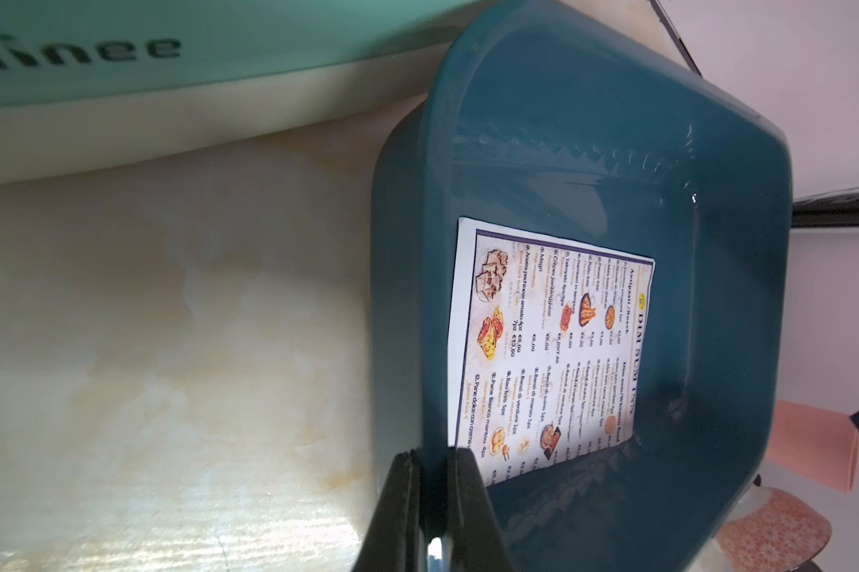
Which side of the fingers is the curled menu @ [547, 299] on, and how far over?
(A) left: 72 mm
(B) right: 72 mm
B
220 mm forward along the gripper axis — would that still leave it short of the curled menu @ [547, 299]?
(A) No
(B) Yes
A
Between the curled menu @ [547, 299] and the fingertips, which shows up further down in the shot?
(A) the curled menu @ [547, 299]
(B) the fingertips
B
